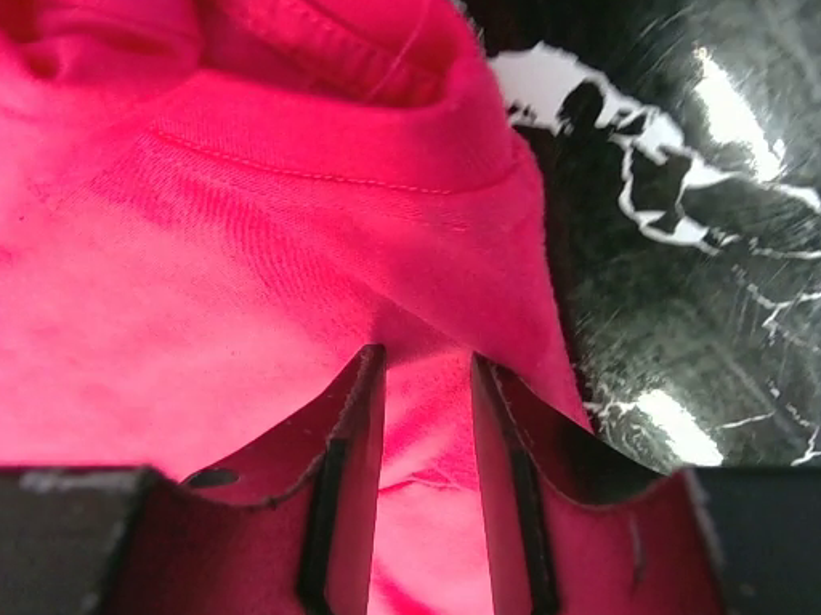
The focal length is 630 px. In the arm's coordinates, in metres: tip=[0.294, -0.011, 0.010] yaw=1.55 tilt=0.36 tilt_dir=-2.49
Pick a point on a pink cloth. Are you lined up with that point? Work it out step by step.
Pink cloth: pixel (220, 157)
Where the gripper would land: (427, 362)
Offset right in the image ~ -0.038 m
Offset up in the image ~ 0.052 m
Image right, in the arm's axes = (cos(yaw), sin(yaw)) = (cos(1.55), sin(1.55)) = (0.021, 1.000)
Image up, in the arm's axes = (-sin(yaw), cos(yaw)) = (-1.000, 0.021)
Move = offset right * image right + offset up * image up = -0.038 * (0.021, 1.000) + 0.052 * (-1.000, 0.021) = (-0.053, -0.037) m
New position = tip + move = (0.294, -0.011) + (-0.053, -0.037) = (0.241, -0.048) m
Distance to move = sqrt((-0.053)**2 + (-0.037)**2) = 0.065 m
Lined up (within 0.02 m)? 0.065 >= 0.02, so no
